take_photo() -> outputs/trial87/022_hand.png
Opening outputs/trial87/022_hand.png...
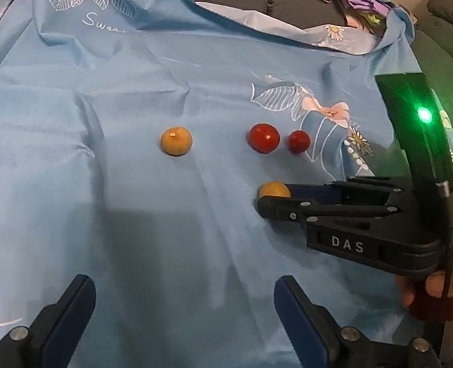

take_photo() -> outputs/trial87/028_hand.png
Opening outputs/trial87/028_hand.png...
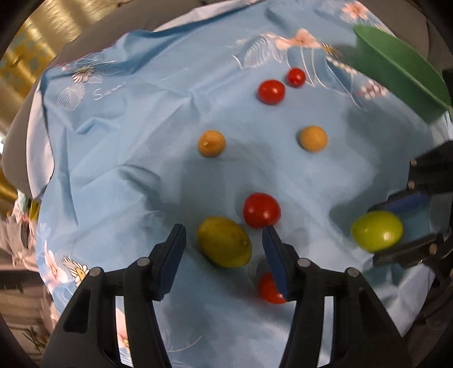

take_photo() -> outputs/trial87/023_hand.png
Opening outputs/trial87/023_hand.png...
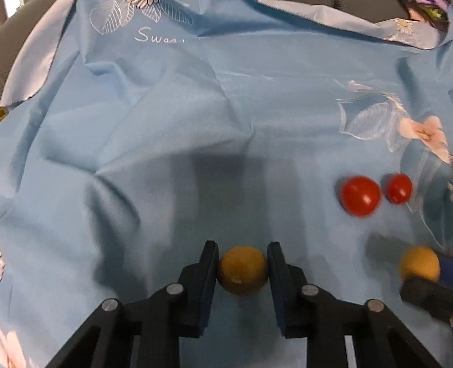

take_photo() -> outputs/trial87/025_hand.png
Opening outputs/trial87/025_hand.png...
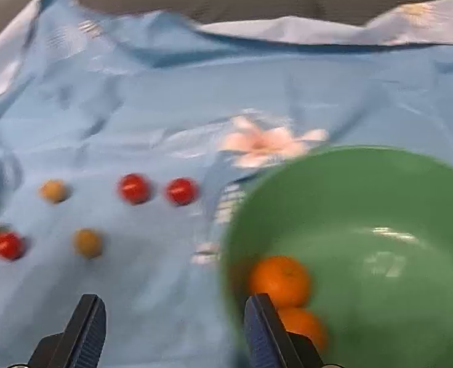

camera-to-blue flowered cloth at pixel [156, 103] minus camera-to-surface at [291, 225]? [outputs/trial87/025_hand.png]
around 22.6 cm

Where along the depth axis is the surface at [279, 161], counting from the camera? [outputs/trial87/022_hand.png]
around 27.9 cm

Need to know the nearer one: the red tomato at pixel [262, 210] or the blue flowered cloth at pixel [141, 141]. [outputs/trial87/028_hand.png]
the red tomato

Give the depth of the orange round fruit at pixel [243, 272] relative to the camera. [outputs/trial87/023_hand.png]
around 9.7 cm

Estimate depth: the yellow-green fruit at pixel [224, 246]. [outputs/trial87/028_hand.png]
around 11.0 cm

